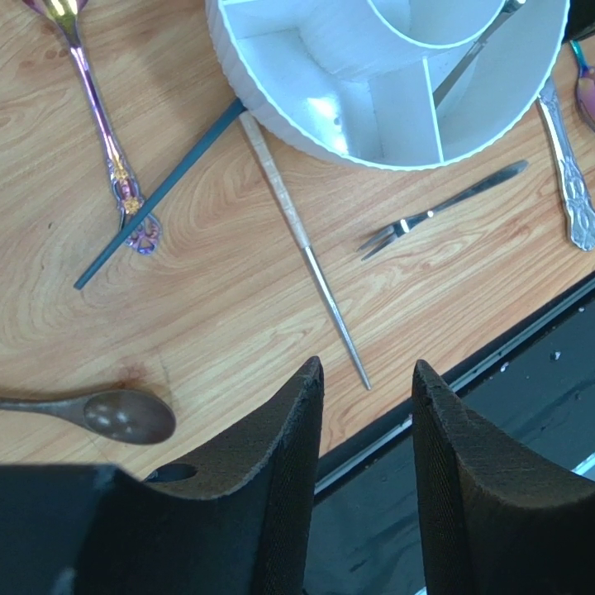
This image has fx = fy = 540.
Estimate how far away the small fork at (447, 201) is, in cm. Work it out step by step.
Actual size ≈ 12.2 cm
Edge pixels: (360, 251), (522, 160)
Size in the image = √((522 − 360)² + (251 − 160)²) = 186 px
Distance from the camera = focal length × actual size ÷ size in the image = 540 × 12.2 ÷ 186 = 35.4 cm
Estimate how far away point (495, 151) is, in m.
0.341
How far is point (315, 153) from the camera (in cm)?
23.5
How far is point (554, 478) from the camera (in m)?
0.070
